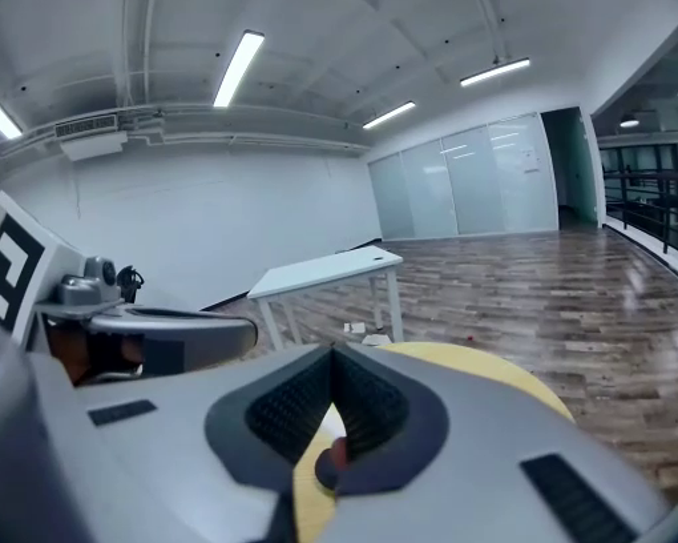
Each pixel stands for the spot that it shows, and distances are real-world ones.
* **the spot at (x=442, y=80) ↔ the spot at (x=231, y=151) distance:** 4.723 m.
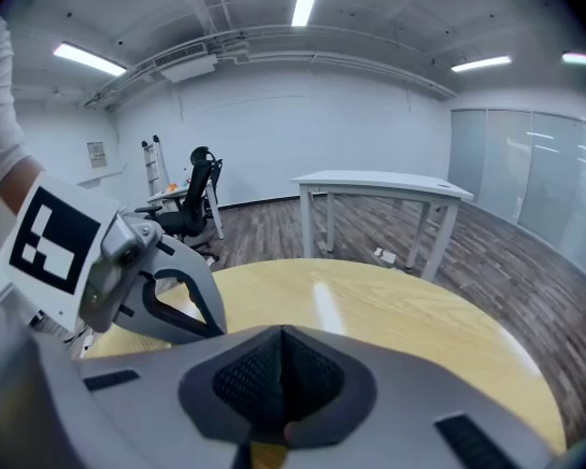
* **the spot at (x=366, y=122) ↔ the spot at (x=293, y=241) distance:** 3.181 m.
